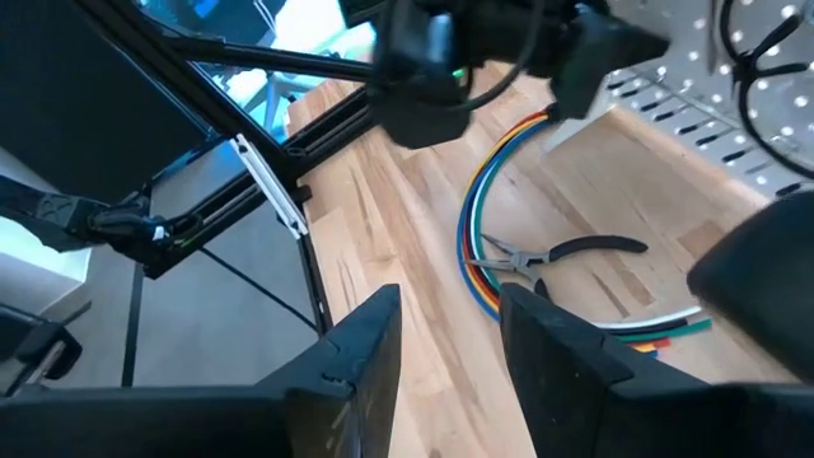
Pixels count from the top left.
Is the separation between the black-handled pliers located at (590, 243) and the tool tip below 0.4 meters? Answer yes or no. yes
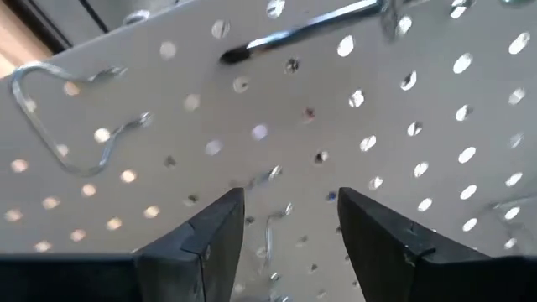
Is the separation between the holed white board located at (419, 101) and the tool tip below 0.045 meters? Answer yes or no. no
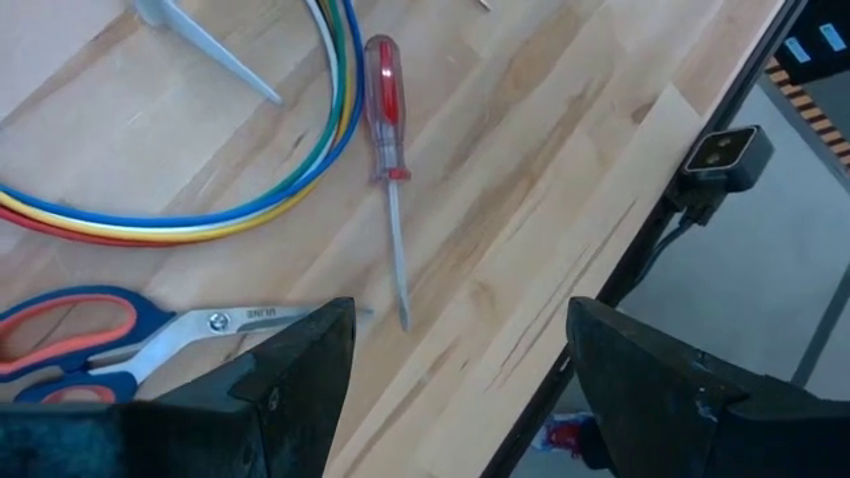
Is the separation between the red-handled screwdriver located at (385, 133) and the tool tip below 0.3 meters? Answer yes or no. yes
